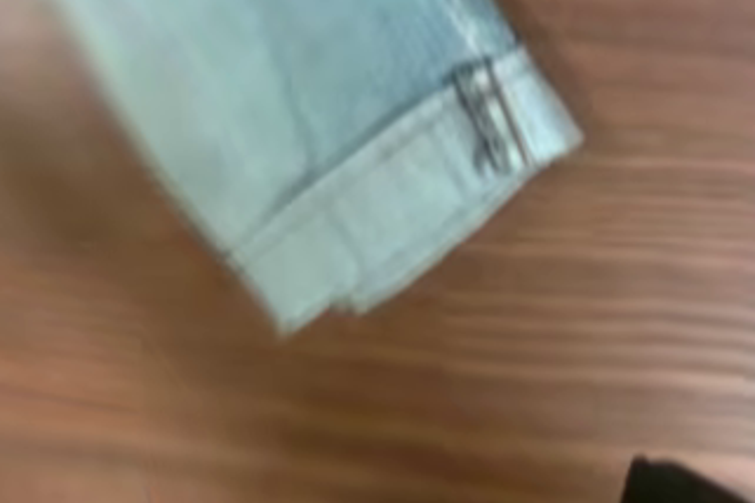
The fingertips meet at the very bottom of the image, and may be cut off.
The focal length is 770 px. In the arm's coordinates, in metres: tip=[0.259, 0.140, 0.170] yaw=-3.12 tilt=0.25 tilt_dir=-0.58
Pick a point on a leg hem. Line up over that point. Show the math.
Leg hem: pixel (386, 226)
Going straight down, the gripper lands at: (398, 164)
Offset right in the picture ≈ -0.003 m
Offset up in the picture ≈ -0.023 m
Picture right, in the arm's axes = (cos(yaw), sin(yaw)) = (cos(-3.12), sin(-3.12)) = (-1.000, -0.022)
Picture up, in the arm's axes = (-sin(yaw), cos(yaw)) = (0.022, -1.000)
Move = offset right × picture right + offset up × picture up = -0.003 × (-1.000, -0.022) + (-0.023) × (0.022, -1.000) = (0.002, 0.023) m
New position = tip + move = (0.259, 0.140) + (0.002, 0.023) = (0.261, 0.163) m
Distance to move = √(0.002² + 0.023²) = 0.023 m
Lined up to begin with (within 0.02 m)? 0.023 ≥ 0.02, so no
